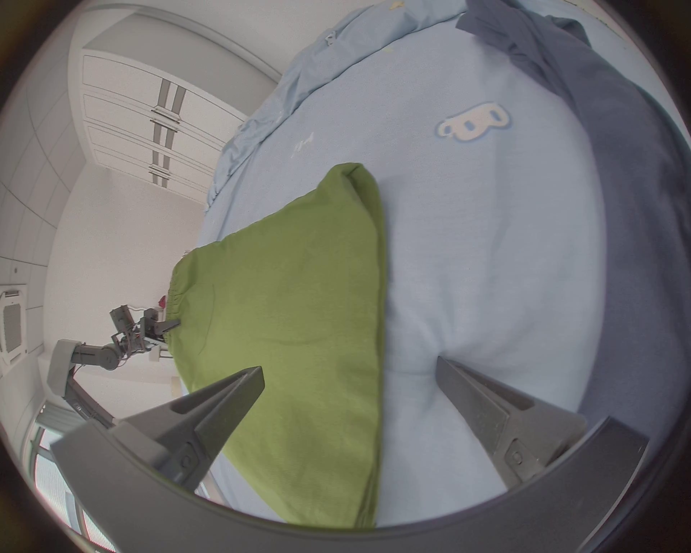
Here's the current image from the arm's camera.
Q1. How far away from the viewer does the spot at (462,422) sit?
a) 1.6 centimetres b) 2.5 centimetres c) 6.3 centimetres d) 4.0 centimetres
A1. c

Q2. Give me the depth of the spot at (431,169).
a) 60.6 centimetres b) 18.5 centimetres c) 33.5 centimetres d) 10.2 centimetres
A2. d

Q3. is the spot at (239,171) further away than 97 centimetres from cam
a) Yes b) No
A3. b

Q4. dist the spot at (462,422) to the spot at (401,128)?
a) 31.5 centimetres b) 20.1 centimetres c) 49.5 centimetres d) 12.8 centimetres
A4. b

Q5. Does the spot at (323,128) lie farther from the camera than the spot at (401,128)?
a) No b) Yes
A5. b

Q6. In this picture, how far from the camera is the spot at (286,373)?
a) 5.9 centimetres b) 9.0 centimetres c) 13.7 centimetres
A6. c

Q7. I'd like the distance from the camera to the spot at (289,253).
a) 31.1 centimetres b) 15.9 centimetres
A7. b

